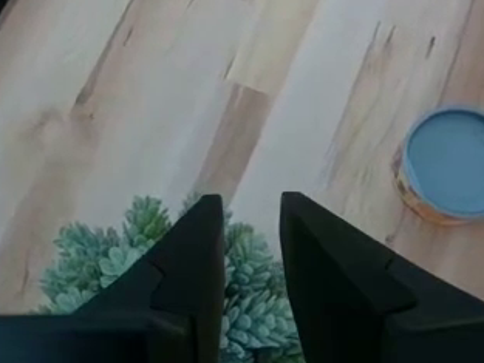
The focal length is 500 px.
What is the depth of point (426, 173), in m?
0.284
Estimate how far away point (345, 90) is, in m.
0.335
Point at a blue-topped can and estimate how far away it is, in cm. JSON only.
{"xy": [458, 164], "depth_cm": 28.4}
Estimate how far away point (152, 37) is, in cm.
36.9
